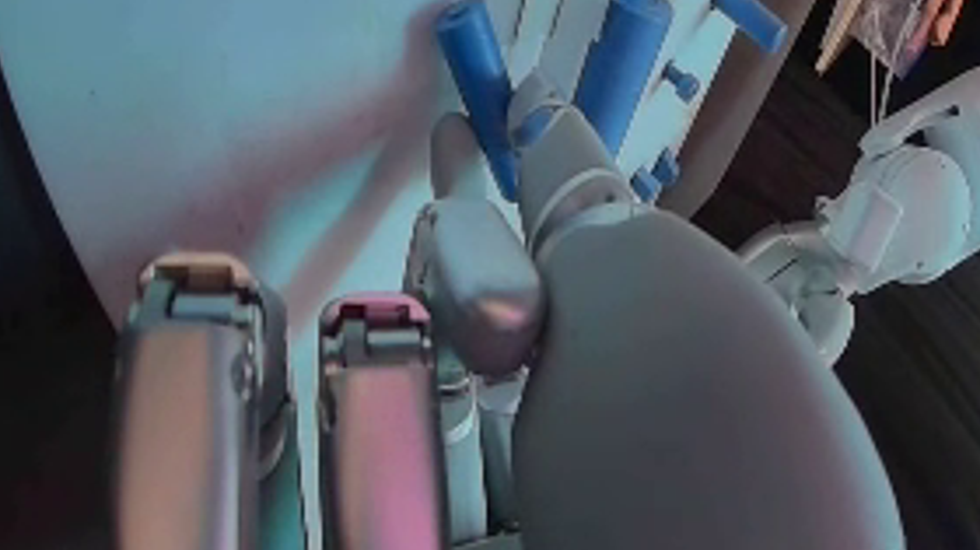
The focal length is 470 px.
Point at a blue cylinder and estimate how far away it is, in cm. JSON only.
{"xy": [638, 19], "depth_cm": 14.1}
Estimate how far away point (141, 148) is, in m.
0.070
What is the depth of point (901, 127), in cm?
32.5
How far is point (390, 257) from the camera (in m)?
0.159
